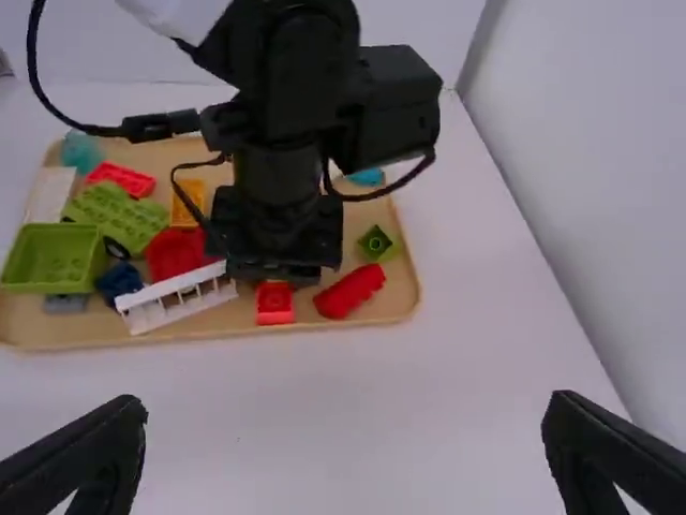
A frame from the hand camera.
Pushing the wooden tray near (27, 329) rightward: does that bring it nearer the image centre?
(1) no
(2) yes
(2) yes
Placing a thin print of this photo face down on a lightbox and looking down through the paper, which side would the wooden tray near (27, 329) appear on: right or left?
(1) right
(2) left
(1) right
